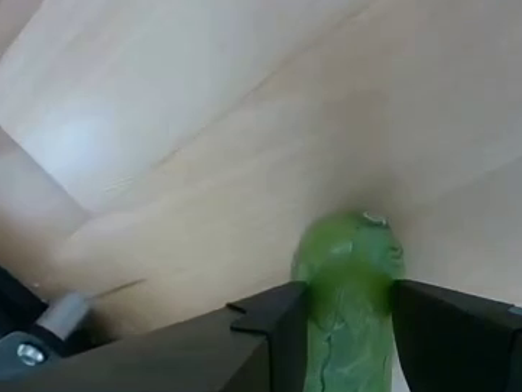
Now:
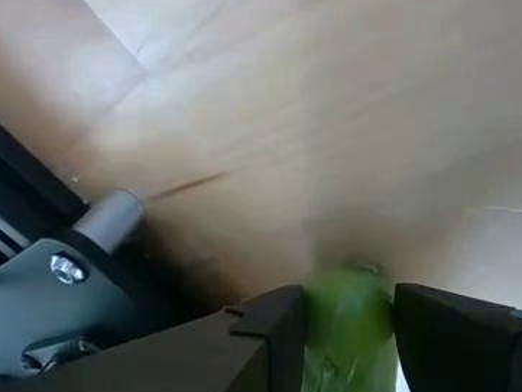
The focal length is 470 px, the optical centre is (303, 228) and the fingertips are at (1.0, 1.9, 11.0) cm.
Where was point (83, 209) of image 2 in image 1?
[42, 307]
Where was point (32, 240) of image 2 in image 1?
[3, 334]
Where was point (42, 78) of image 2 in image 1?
[16, 218]
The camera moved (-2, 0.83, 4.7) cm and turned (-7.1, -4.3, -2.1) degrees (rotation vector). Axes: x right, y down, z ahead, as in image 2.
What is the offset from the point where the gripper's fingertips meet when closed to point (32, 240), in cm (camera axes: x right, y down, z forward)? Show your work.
Match in image 1: (3, 334)
Lens distortion: small, but there's too little parallax to triangulate reliably
Depth ≈ 12.5 cm
Right of the camera = (x - centre x) * depth / focal length = (32 - 303) * 12.5 / 470 = -7.2 cm
Down from the camera = (y - centre y) * depth / focal length = (240 - 228) * 12.5 / 470 = 0.3 cm
From the fingertips = (right, down, depth) - fingertips = (-7.2, 0.3, 12.5) - (1.0, 1.9, 11.0) = (-8.2, -1.6, 1.5) cm
Between the fingers? no
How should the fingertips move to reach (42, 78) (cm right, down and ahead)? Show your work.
Match in image 1: (16, 218)
Lens distortion: small
Without the rotation = (16, 218) rotated by (7.1, 4.3, 2.1) degrees = (61, 151)
Shift in y = 151 - 78 = 73 px
Pixels from centre = 151 - 228 = -77 px
Depth = (focal length * move down - pixels from centre * move ahead) / shift = (470 * 0.83 - (-77) * 4.7) / 73 = (390.1 - (-361.9)) / 73 = 752 / 73 = 10.3 cm
Right of the camera = (x - centre x) * depth / focal length = (42 - 303) * 10.3 / 470 = -5.7 cm
Down from the camera = (y - centre y) * depth / focal length = (78 - 228) * 10.3 / 470 = -3.3 cm
From the fingertips = (right, down, depth) - fingertips = (-5.7, -3.3, 10.3) - (1.0, 1.9, 11.0) = (-6.7, -5.2, -0.7) cm
Between the fingers? no
